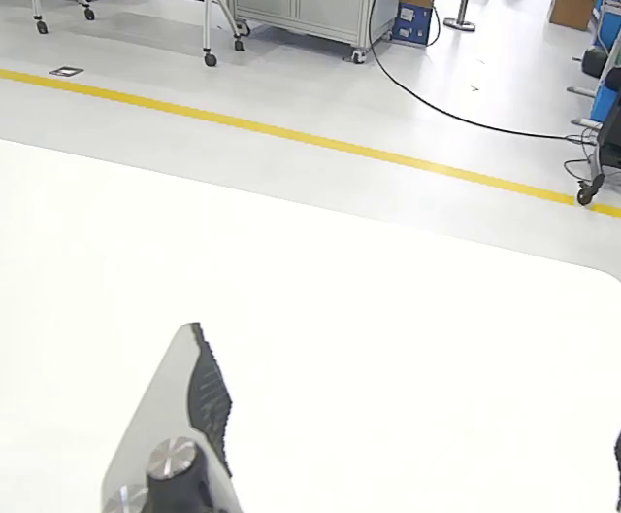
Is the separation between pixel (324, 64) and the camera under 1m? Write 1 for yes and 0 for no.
0
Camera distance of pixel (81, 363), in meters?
0.4m
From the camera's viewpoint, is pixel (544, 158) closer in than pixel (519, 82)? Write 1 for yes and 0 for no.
1
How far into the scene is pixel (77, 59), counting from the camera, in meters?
2.8m
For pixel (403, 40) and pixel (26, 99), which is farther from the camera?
pixel (403, 40)
